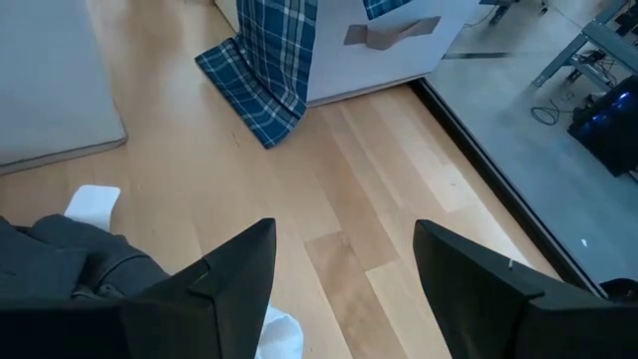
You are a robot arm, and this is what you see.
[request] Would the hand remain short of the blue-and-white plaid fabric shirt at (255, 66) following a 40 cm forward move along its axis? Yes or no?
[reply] no
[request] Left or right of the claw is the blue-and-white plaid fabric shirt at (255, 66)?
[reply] left
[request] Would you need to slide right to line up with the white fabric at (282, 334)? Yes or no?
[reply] no
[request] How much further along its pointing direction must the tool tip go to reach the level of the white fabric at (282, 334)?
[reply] 4.1 in
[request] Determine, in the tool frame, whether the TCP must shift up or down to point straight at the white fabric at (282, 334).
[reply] down
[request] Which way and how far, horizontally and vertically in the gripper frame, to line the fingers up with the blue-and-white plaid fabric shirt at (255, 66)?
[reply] left by 3.4 in; up by 1.8 in
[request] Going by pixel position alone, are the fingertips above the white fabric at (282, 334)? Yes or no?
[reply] yes
